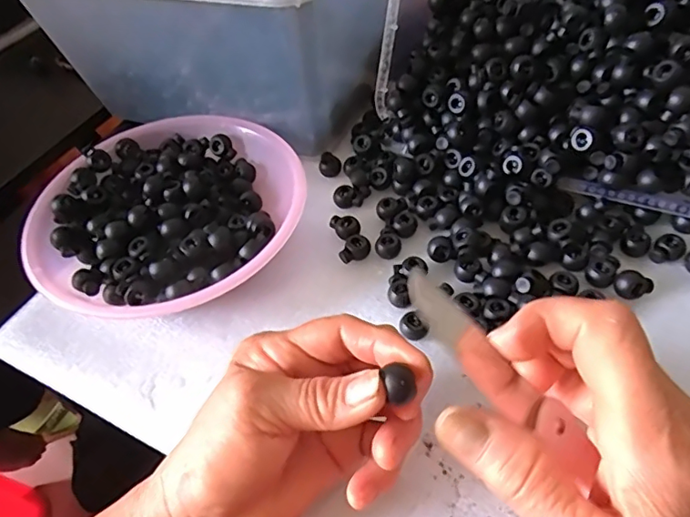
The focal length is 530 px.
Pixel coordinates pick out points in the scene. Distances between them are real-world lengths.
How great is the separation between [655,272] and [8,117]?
0.66m

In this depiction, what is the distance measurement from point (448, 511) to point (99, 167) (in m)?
0.34

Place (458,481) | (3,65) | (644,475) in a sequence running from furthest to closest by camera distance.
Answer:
(3,65) > (458,481) > (644,475)

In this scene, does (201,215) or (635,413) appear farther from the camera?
(201,215)

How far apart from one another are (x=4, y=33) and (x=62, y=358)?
0.48m

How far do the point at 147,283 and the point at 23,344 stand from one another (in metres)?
0.09

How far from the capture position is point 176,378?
12.91 inches

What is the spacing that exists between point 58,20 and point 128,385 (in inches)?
12.03

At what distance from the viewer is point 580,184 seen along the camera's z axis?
1.205 feet

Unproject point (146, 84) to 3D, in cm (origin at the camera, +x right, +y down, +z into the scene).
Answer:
(-16.9, -14.8, 45.4)

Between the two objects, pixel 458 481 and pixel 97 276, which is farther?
pixel 97 276

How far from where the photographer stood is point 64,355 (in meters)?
0.34

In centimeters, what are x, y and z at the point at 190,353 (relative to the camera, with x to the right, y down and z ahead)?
(-9.7, 6.0, 33.6)

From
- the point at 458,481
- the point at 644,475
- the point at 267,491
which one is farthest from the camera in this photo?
the point at 458,481

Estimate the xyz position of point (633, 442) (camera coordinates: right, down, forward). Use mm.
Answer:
(88, 56, 163)

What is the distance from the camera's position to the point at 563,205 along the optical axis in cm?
37.0

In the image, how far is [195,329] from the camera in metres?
0.35

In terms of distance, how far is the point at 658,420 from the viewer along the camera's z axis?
16.2cm

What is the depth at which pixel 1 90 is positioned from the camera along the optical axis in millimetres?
590

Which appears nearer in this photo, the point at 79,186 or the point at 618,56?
the point at 618,56

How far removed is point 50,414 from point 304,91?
3.270ft

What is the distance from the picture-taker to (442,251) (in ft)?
1.18

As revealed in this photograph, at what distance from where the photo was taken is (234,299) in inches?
14.09
